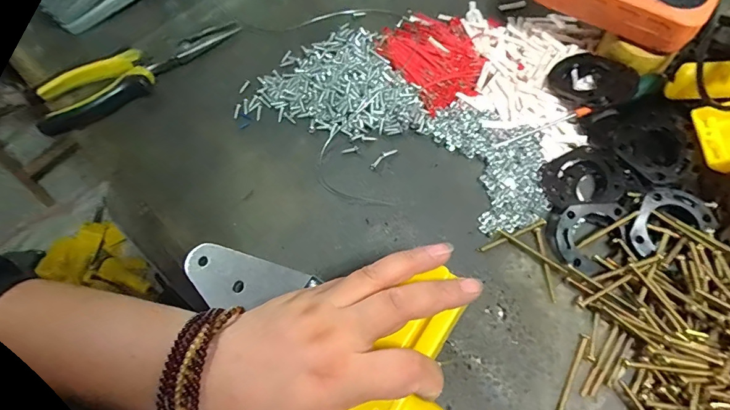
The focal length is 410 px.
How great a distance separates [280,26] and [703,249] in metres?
0.41

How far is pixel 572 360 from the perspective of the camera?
0.27m

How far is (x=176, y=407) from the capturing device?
8.47 inches

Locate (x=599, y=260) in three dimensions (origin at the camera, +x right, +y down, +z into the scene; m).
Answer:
(0.167, 0.040, 0.293)

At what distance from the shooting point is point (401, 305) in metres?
0.22

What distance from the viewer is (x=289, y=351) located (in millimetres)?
215

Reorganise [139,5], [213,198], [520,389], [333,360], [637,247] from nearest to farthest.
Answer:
[333,360]
[520,389]
[637,247]
[213,198]
[139,5]

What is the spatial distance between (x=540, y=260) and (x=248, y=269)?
0.21 meters

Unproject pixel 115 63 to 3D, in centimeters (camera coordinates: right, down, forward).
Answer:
(-22.1, -12.5, 36.3)

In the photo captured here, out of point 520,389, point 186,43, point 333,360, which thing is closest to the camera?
point 333,360

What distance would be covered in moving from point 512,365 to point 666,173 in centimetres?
18.9

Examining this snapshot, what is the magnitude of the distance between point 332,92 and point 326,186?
86 millimetres

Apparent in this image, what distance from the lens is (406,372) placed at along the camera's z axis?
0.20 m

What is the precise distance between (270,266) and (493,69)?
9.93 inches

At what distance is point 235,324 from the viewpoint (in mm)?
244

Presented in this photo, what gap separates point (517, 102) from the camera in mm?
348

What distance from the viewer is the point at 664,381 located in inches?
10.26

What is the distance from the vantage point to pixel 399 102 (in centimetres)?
35.0

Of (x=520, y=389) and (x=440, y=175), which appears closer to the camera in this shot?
(x=520, y=389)

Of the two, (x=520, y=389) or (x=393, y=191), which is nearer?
(x=520, y=389)

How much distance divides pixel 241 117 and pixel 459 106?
0.19 meters

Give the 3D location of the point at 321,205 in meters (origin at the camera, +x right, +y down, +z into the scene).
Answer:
(-0.035, 0.001, 0.327)

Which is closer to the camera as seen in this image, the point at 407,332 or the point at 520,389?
the point at 407,332
